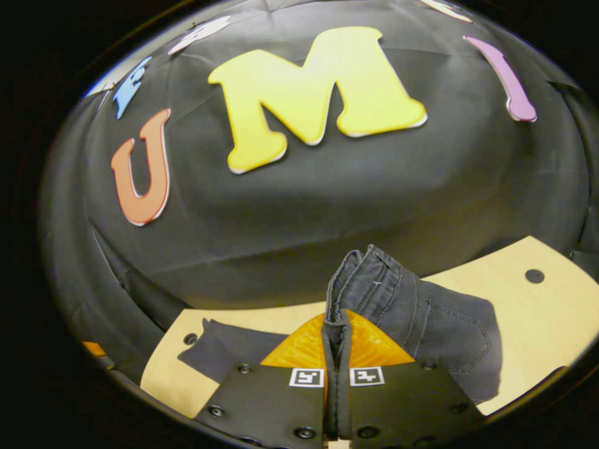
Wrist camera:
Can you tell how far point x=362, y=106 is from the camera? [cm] Its depth is about 27.4 cm.
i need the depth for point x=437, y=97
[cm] I'd say 23.4 cm.
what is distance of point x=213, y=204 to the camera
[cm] Roughly 38.1 cm from the viewpoint.
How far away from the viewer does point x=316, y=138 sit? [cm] Depth: 31.0 cm.
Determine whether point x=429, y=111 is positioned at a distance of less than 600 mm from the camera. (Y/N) Y
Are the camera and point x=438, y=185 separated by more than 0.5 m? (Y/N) N
